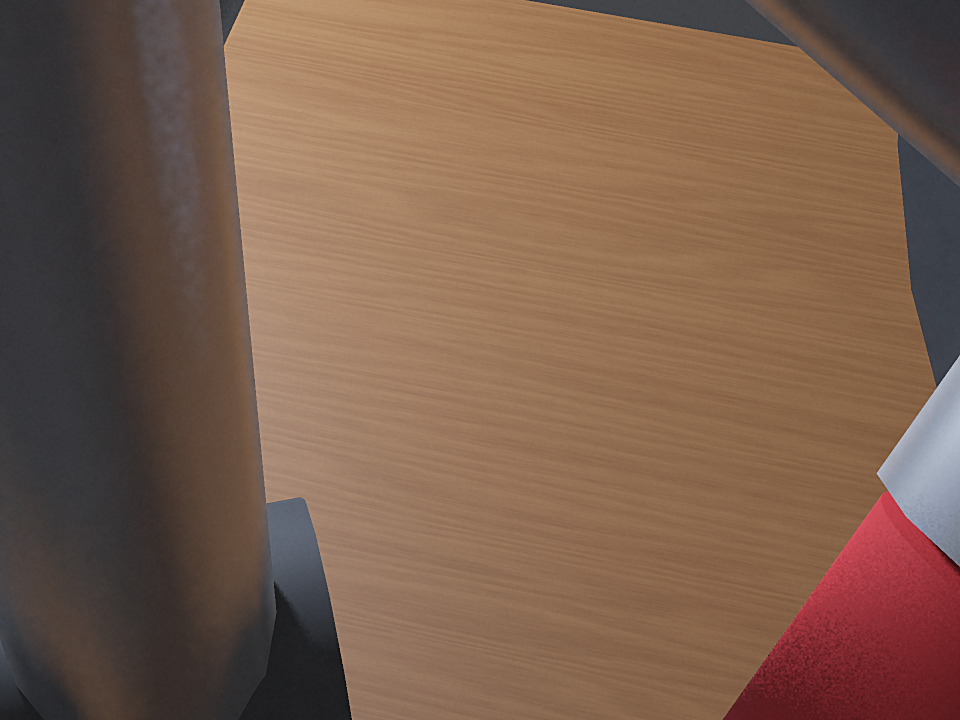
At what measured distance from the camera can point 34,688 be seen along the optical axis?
57.9 centimetres

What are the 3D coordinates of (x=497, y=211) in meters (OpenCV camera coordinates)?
(0.007, -0.064, 0.928)

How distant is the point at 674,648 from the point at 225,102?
0.428m

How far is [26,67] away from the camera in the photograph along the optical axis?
34.5 centimetres

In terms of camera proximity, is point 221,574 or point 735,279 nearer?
point 221,574

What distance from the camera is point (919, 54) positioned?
0.247 m

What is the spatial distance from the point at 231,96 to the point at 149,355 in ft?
1.815

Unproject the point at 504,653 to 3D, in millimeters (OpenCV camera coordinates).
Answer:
(9, 107, 791)

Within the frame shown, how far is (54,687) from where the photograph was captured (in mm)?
566

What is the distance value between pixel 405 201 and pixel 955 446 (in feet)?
2.172

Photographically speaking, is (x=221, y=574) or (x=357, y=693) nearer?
(x=221, y=574)

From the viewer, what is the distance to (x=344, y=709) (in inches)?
24.14

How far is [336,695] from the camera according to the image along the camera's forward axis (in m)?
0.612

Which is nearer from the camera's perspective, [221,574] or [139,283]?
[139,283]

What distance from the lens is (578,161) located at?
94.7 cm

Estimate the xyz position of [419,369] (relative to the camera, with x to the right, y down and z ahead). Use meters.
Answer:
(-0.024, 0.004, 0.874)

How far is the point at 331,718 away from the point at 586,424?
269 millimetres

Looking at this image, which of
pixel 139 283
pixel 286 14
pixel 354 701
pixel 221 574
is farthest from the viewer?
pixel 286 14

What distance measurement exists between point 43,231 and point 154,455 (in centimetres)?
9.1

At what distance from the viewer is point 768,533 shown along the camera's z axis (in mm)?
826

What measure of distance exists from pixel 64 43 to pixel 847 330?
23.09 inches

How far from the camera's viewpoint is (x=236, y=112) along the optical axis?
0.964m

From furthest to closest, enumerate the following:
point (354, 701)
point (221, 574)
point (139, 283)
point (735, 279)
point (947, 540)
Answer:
1. point (735, 279)
2. point (354, 701)
3. point (221, 574)
4. point (139, 283)
5. point (947, 540)
